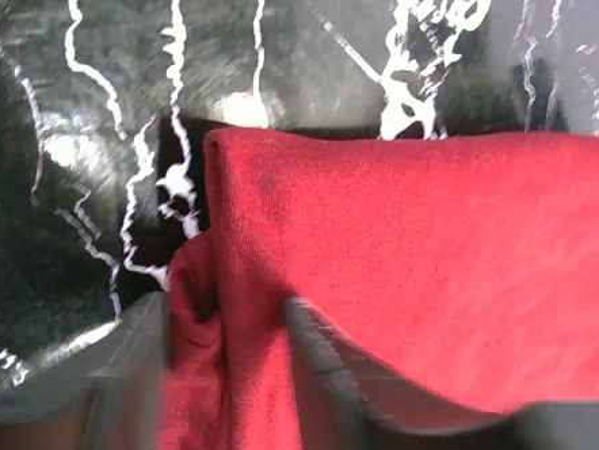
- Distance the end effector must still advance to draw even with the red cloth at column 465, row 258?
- About 38 millimetres.
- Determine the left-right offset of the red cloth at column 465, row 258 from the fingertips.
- Right by 86 millimetres.
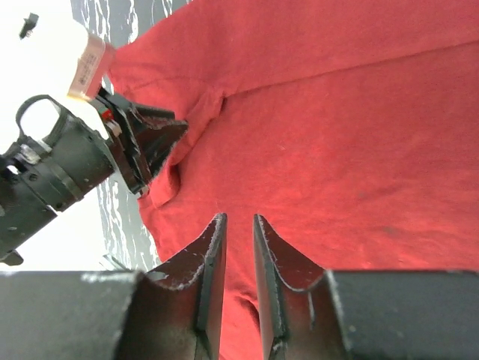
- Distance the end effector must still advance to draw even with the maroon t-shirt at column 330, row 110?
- About 111 millimetres.
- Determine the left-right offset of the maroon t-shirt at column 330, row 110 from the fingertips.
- Right by 72 millimetres.
